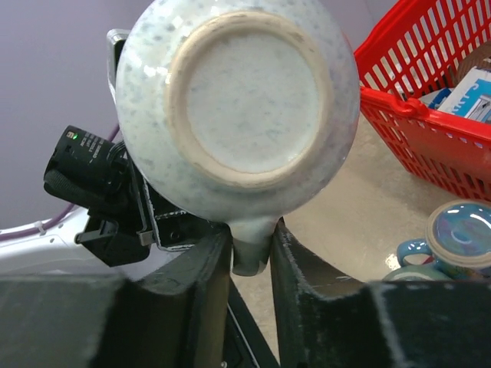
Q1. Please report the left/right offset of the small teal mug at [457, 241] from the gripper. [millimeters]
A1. Right: 225 millimetres.

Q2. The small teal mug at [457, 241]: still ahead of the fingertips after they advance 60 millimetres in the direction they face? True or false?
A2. True.

